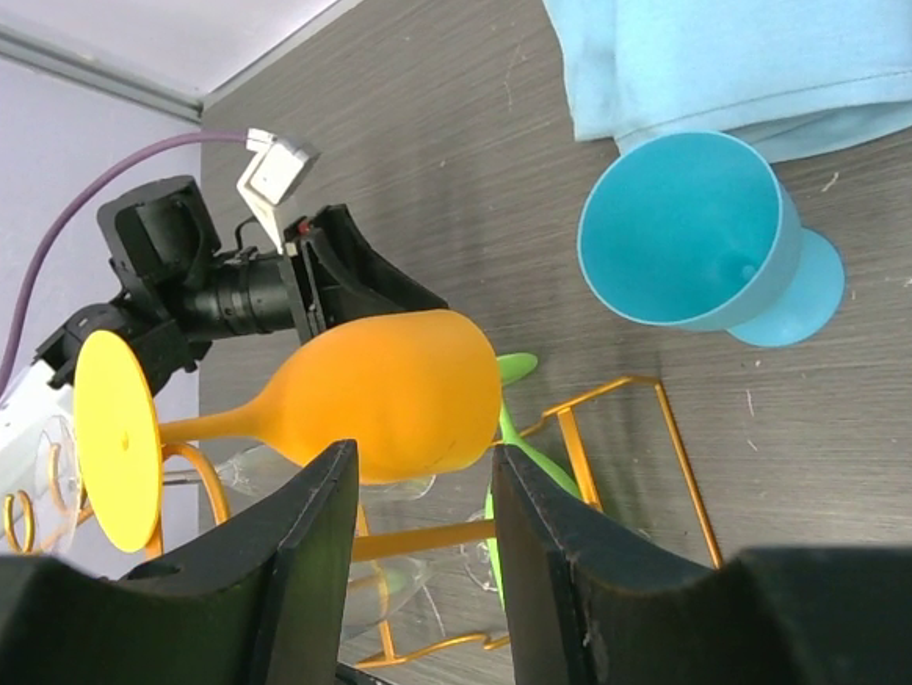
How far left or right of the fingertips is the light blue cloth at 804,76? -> From here, 0.202 m to the right.
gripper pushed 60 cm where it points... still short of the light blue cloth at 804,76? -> No.
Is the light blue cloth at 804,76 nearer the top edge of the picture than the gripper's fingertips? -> Yes.
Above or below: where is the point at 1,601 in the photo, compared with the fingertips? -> In the photo, the point at 1,601 is below the fingertips.
